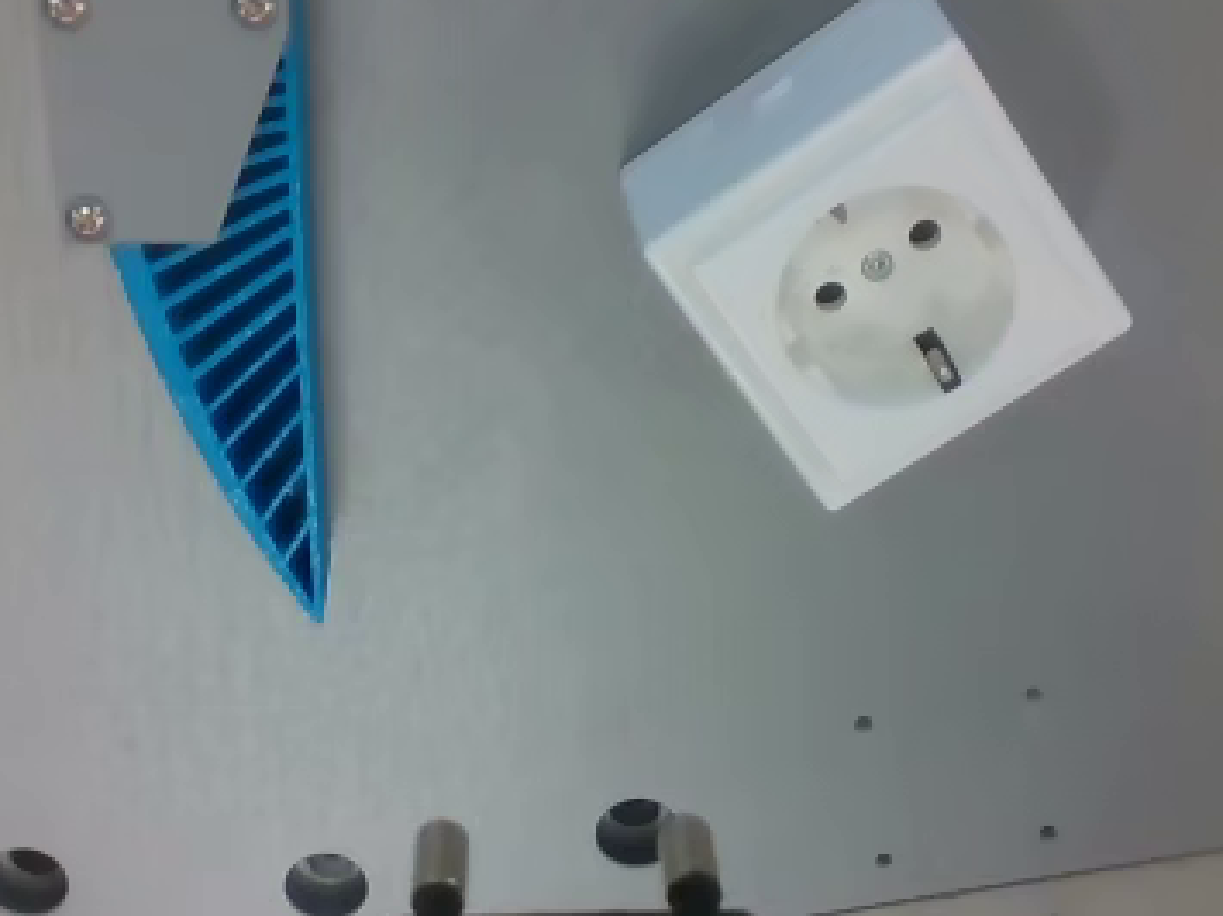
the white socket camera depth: 352 millimeters
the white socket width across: 60 millimeters
